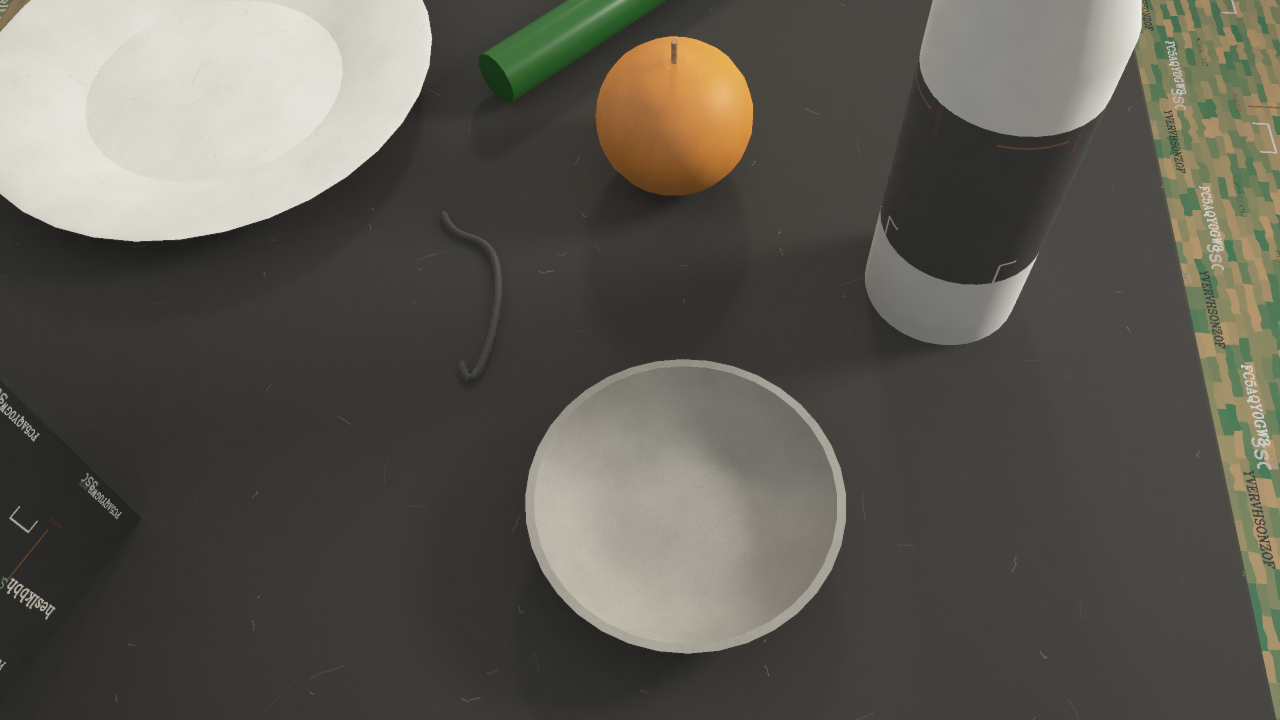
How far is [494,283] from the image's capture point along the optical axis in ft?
1.445

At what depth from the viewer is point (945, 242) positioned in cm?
37.3

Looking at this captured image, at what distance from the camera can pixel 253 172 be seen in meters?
0.472

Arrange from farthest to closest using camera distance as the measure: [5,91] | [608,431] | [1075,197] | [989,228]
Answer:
[5,91], [1075,197], [608,431], [989,228]

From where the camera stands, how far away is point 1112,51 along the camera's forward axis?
0.997 feet

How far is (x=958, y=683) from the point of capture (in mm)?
352

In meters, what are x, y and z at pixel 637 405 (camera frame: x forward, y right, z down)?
(0.396, -0.001, 0.017)

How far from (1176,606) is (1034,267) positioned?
0.474 feet

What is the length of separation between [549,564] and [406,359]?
11.6cm

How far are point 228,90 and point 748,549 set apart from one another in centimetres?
32.4

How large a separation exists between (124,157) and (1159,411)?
1.457 ft

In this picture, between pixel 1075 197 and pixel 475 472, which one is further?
pixel 1075 197

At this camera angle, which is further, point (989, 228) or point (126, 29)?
point (126, 29)

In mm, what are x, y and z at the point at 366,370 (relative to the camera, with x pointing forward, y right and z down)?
(422, -107, 4)

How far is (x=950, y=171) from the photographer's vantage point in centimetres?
34.7

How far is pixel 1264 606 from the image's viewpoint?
1.256 metres

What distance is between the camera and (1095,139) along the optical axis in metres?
0.477
